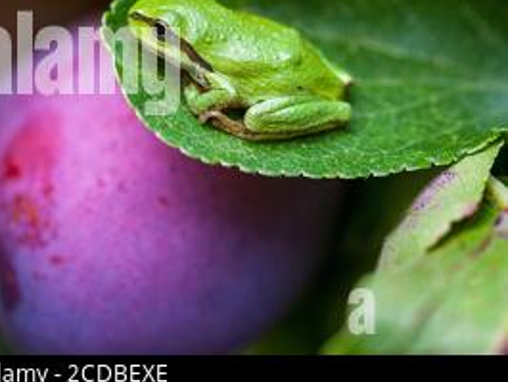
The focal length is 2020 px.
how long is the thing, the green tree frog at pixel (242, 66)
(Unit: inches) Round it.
1 inch
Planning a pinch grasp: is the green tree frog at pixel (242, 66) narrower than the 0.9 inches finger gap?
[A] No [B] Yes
[B] Yes
